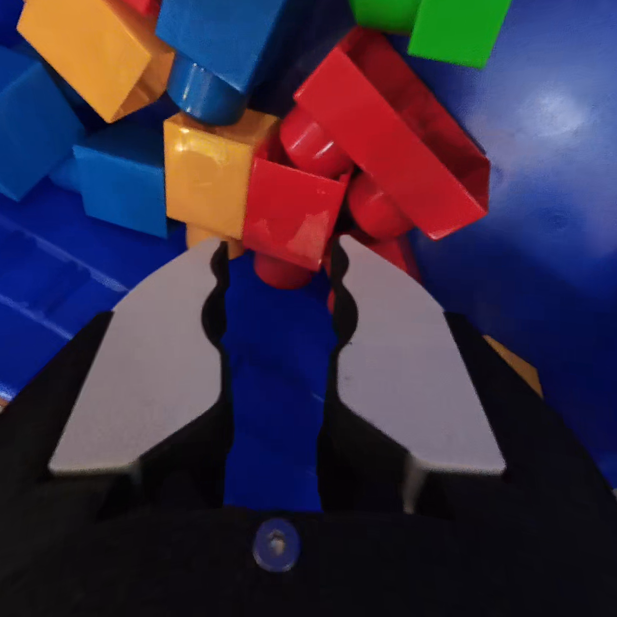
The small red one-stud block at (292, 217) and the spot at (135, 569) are 106 millimetres apart.
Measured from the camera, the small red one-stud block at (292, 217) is 133 millimetres away.
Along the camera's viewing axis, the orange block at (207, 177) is 129 millimetres out.
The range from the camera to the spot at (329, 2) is 114 millimetres.
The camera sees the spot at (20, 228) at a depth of 144 millimetres.
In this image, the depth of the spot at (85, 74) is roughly 113 millimetres.
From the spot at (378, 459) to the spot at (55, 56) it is 145 millimetres.
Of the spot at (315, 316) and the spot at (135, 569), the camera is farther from the spot at (315, 316).
